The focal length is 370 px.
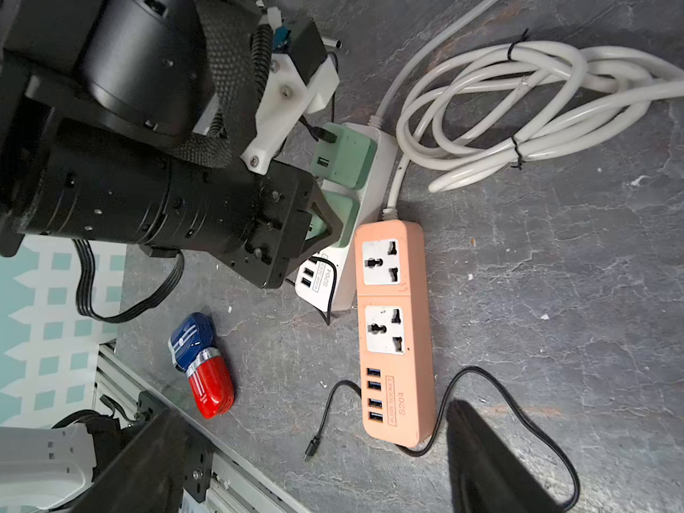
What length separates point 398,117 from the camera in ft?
1.089

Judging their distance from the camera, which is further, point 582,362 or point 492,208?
point 492,208

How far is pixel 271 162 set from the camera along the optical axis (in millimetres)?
211

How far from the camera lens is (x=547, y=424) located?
0.261m

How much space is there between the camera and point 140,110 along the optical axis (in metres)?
0.127

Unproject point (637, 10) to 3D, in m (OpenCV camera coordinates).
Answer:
(0.182, -0.143, 0.236)

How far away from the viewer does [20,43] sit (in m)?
0.103

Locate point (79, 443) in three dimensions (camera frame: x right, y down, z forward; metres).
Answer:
(-0.284, 0.187, 0.387)

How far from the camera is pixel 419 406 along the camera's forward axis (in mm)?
284

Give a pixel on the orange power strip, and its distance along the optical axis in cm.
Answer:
(394, 334), 29.4 cm

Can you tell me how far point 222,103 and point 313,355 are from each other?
293mm

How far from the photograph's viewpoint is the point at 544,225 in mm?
264

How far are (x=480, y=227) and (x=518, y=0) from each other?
0.525 feet

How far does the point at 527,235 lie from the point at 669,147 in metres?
0.087

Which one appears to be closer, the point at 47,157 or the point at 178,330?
the point at 47,157

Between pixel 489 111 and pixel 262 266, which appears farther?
pixel 489 111

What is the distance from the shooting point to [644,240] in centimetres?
23.4

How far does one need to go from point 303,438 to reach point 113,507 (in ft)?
1.151

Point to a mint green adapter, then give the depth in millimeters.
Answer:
(347, 204), 306 millimeters
